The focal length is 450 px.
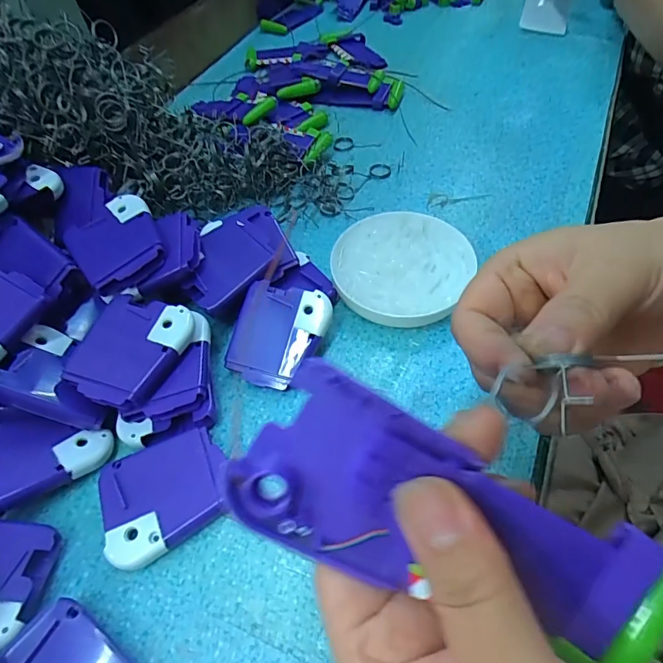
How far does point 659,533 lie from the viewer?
0.980 feet

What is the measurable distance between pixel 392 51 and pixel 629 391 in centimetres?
48.4

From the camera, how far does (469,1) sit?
582 millimetres

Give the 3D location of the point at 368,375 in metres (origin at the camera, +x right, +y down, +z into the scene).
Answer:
(0.022, 0.026, 0.265)

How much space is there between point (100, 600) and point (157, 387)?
10.0 centimetres

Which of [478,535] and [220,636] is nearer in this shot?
[478,535]

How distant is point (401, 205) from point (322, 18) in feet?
1.242

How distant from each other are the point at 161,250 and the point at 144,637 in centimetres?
19.3

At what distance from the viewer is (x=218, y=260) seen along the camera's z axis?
11.16 inches

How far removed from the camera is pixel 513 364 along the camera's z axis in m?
0.142

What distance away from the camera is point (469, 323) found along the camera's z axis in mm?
165

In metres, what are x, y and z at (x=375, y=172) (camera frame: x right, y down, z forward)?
(0.036, -0.133, 0.376)

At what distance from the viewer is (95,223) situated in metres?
0.275

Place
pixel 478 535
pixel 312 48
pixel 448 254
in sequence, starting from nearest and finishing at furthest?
pixel 478 535 < pixel 448 254 < pixel 312 48

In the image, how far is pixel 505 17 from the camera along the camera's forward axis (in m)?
0.546

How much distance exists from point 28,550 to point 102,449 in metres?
0.052

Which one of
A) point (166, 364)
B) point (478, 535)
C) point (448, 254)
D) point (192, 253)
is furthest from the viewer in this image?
point (448, 254)

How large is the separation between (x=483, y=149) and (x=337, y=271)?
0.658 ft

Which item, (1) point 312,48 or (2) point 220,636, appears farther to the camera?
(1) point 312,48

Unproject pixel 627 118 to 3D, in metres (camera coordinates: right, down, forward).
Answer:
(0.356, -0.256, 0.540)

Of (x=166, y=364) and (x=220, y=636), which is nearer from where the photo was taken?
(x=220, y=636)

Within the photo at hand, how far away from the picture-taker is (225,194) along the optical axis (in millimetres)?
344

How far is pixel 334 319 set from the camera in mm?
293
